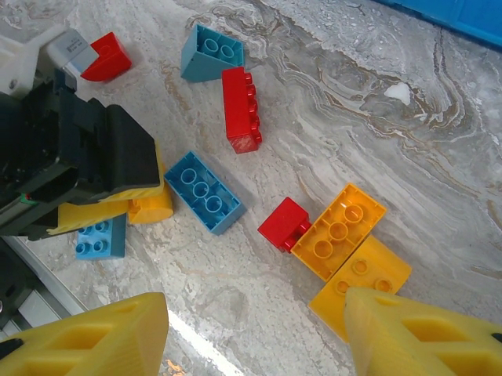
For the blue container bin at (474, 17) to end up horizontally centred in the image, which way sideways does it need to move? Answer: Left.
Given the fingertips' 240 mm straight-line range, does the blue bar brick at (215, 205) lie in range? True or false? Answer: True.
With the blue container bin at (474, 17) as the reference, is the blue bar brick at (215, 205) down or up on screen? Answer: Down.
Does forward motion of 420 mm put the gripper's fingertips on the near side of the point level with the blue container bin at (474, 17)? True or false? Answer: False.
